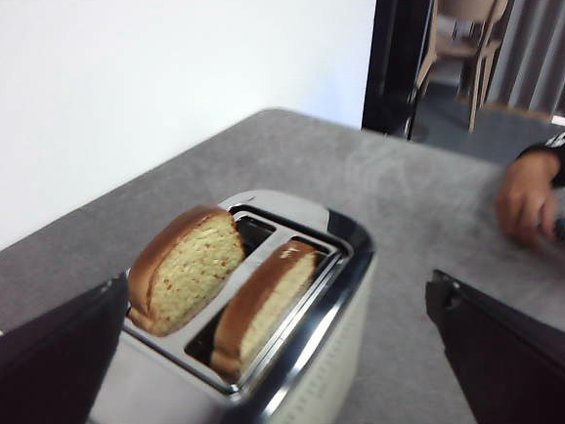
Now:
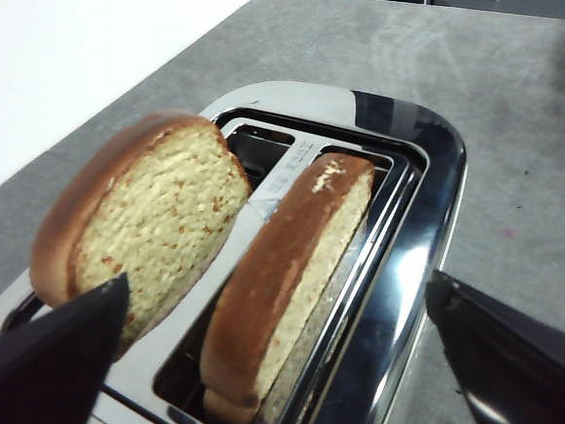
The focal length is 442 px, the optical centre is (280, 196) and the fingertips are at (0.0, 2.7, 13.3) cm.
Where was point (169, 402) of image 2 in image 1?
[193, 357]
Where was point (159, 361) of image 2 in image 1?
[186, 340]
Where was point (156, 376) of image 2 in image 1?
[186, 346]
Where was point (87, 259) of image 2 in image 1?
[159, 278]
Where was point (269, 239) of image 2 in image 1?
[257, 278]
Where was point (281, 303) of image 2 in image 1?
[259, 308]
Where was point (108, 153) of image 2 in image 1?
[178, 224]
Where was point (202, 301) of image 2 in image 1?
[210, 314]
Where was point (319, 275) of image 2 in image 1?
[279, 302]
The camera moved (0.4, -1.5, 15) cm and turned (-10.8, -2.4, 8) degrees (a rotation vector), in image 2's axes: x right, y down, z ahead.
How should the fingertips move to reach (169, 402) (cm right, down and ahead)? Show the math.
Match in image 1: (193, 357)
Lens distortion: small
Corrected for the turn = (193, 357) rotated by (10.8, 2.4, -8) degrees = (232, 276)
Parallax in y = 276 - 402 = -126 px
Pixels from centre = 276 - 196 = 80 px
Depth = (focal length * move down - pixels from centre * move ahead) / parallax = (442 * (-1.5) - 80 * 15) / (-126) = (-663 - 1200) / (-126) = -1863 / (-126) = 14.8 cm
Right of the camera = (x - centre x) * depth / focal length = (169 - 280) * 14.8 / 442 = -3.7 cm
Down from the camera = (y - centre y) * depth / focal length = (402 - 196) * 14.8 / 442 = 6.9 cm
Offset = (right, down, depth) - fingertips = (-3.7, 6.9, 14.8) - (0.0, 2.7, 13.3) = (-3.7, 4.2, 1.5) cm
Would the fingertips close on that exact spot? no
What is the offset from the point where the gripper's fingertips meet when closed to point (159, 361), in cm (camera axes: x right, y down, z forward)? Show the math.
Match in image 1: (186, 340)
Lens distortion: small
Corrected for the turn = (186, 340) rotated by (10.8, 2.4, -8) degrees = (223, 261)
Parallax in y = 261 - 361 = -100 px
Pixels from centre = 261 - 196 = 65 px
Depth = (focal length * move down - pixels from centre * move ahead) / parallax = (442 * (-1.5) - 65 * 15) / (-100) = (-663 - 975) / (-100) = -1638 / (-100) = 16.4 cm
Right of the camera = (x - centre x) * depth / focal length = (159 - 280) * 16.4 / 442 = -4.5 cm
Down from the camera = (y - centre y) * depth / focal length = (361 - 196) * 16.4 / 442 = 6.1 cm
Offset = (right, down, depth) - fingertips = (-4.5, 6.1, 16.4) - (0.0, 2.7, 13.3) = (-4.5, 3.4, 3.1) cm
Would the fingertips close on that exact spot? no
